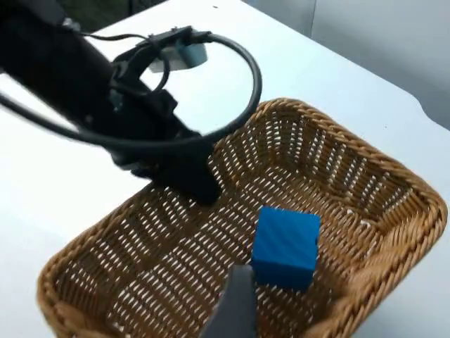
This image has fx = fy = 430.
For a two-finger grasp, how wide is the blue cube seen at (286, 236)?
About 4.8 centimetres.
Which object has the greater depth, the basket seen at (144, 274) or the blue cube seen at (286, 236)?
The basket.
